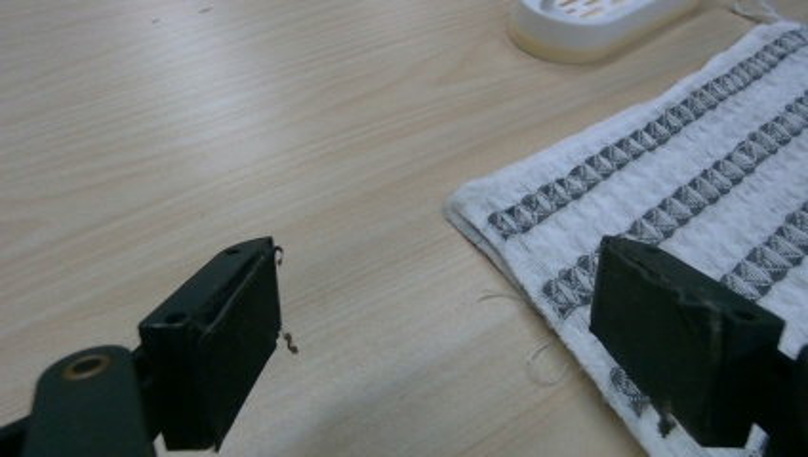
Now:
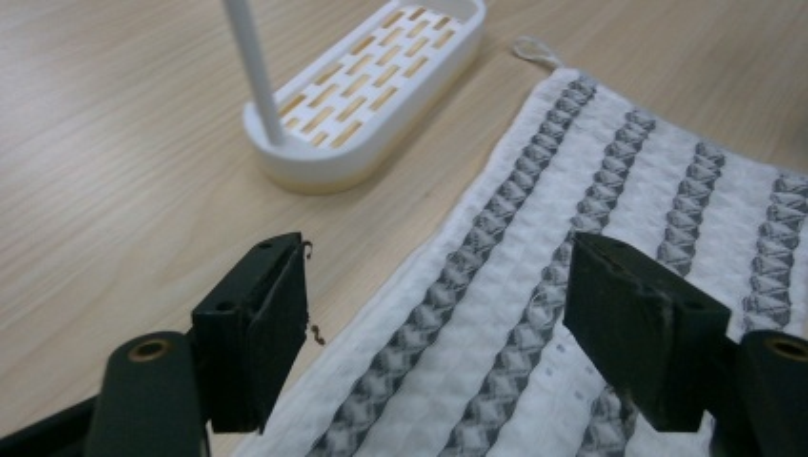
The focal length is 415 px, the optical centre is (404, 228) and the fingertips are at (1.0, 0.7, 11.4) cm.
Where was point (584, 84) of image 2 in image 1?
[803, 34]
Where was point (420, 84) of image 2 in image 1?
out of view
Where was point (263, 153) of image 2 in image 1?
[525, 8]
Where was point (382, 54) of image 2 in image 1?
out of view
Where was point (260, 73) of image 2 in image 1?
out of view
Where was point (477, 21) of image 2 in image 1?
out of view
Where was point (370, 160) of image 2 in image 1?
[605, 44]
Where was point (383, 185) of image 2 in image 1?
[610, 65]
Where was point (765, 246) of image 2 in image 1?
out of view
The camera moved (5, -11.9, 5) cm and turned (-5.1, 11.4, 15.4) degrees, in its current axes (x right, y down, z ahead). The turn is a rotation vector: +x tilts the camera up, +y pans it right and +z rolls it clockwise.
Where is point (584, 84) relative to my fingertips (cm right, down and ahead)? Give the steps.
Match in image 1: (803, 34)
Lens distortion: small
Corrected for the turn = (803, 34) rotated by (5.1, -11.4, -15.4) degrees = (624, -63)
Parallax in y = -63 - 84 = -147 px
Pixels from centre = -63 - 228 = -291 px
Depth = (focal length * move down - pixels from centre * move ahead) / parallax = (415 * (-11.9) - (-291) * 5) / (-147) = (-4938.5 - (-1455)) / (-147) = -3483.5 / (-147) = 23.7 cm
Right of the camera = (x - centre x) * depth / focal length = (584 - 404) * 23.7 / 415 = 10.3 cm
Down from the camera = (y - centre y) * depth / focal length = (84 - 228) * 23.7 / 415 = -8.2 cm
Offset = (right, down, depth) - fingertips = (10.3, -8.2, 23.7) - (1.0, 0.7, 11.4) = (9.3, -8.9, 12.3) cm
If I closed now, would that point be between the fingertips? no
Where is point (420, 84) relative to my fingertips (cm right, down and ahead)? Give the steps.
Match in image 1: out of view, so can't triangulate
Estimated depth: about 20.5 cm
Right of the camera = (x - centre x) * depth / focal length = (420 - 404) * 20.5 / 415 = 0.8 cm
Down from the camera = (y - centre y) * depth / focal length = (84 - 228) * 20.5 / 415 = -7.1 cm
Offset = (right, down, depth) - fingertips = (0.8, -7.1, 20.5) - (1.0, 0.7, 11.4) = (-0.2, -7.8, 9.1) cm
If I closed now, would that point be between the fingertips? no
